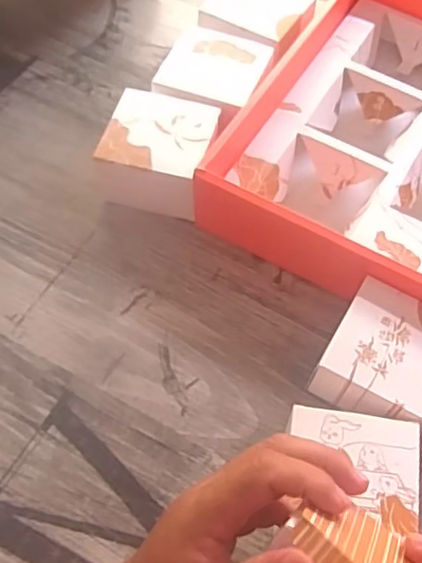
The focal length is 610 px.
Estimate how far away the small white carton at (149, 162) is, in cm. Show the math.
Edge pixels: (167, 95), (138, 208)
Physical size ≈ 10.1 cm
Apparent size = √((167 − 138)² + (208 − 95)²) = 117 px
Depth = focal length × physical size ÷ apparent size = 610 × 10.1 ÷ 117 = 52.7 cm
